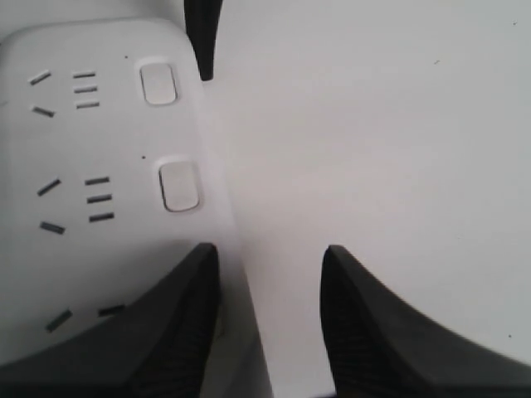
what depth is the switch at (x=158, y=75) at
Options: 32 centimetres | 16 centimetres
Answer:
16 centimetres
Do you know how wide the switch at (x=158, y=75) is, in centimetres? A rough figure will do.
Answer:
1 centimetre.
